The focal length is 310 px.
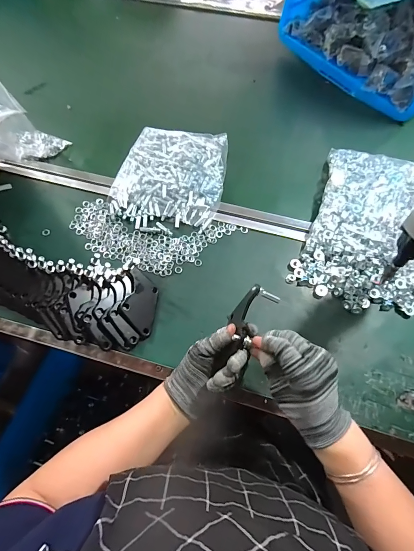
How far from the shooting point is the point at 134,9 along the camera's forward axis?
86.7cm

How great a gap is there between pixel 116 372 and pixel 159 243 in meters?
0.74

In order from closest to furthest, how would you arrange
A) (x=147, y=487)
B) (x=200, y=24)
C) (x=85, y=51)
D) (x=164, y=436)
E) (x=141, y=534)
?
(x=141, y=534), (x=147, y=487), (x=164, y=436), (x=85, y=51), (x=200, y=24)

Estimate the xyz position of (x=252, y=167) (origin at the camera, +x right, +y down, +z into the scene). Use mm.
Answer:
(95, -223, 633)

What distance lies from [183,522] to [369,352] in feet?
1.18

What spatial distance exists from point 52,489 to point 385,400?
17.05 inches

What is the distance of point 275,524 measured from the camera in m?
0.25

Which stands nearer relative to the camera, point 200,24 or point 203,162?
point 203,162

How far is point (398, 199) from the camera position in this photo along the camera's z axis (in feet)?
1.70

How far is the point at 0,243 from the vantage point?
506mm

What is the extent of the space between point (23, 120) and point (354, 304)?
70.4cm

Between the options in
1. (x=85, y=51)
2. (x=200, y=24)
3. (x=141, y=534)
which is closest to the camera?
(x=141, y=534)

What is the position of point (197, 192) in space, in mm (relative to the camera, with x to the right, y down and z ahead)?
(-17, -153, 563)

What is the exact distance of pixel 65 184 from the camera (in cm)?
60.0

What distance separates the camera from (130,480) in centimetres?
28.8

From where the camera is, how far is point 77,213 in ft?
1.88

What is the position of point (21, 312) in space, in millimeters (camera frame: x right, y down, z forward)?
(-296, 59, 490)

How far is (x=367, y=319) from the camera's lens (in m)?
0.48

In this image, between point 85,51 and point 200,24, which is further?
point 200,24

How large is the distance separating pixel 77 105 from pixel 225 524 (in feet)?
2.60

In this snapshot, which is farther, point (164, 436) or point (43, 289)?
point (43, 289)

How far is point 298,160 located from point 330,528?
59.1 cm

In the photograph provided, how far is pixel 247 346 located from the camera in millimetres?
360
